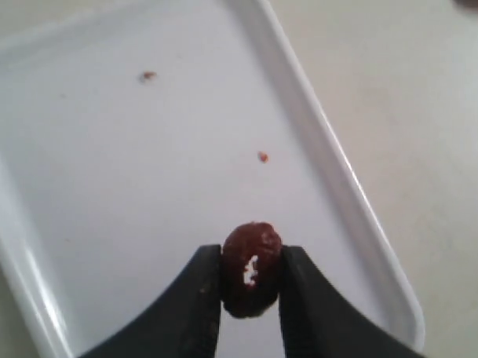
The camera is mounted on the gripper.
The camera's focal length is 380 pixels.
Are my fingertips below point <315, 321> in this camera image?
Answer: no
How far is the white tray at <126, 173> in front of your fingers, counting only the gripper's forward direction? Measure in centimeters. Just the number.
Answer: 10.0
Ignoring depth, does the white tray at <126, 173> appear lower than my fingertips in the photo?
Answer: no
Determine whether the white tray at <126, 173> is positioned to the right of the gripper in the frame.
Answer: no
